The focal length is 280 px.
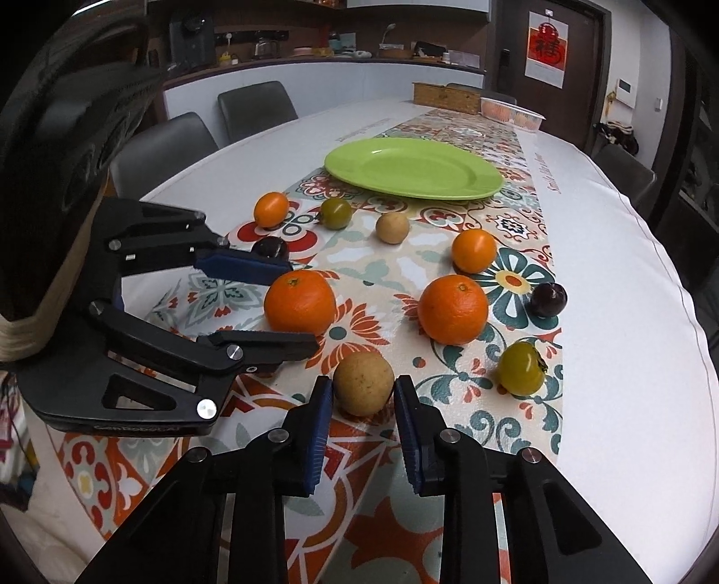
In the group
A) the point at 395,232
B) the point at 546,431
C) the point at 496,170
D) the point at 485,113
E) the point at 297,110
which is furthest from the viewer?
the point at 297,110

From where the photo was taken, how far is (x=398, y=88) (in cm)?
154.6

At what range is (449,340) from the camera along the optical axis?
5.62 inches

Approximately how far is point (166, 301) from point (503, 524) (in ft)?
0.868

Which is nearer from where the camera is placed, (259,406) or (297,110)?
(259,406)

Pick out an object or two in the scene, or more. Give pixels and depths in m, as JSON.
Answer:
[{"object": "tan round fruit", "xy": [363, 383], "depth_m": 0.114}]

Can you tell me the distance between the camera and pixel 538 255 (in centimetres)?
21.6

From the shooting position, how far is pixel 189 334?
16.1 cm

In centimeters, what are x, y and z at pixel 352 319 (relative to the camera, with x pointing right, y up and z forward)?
(-0.7, -0.6, 16.9)

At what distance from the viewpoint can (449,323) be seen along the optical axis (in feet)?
0.450

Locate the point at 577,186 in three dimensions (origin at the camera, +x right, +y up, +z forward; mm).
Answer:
(408, 236, 373)

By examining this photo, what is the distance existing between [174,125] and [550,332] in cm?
105.6

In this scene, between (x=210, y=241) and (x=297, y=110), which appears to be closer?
(x=210, y=241)

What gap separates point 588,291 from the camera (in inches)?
7.35

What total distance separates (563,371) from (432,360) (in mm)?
90

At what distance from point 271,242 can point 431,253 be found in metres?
0.122

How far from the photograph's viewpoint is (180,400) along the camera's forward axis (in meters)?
0.074

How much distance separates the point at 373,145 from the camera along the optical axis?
0.355 meters
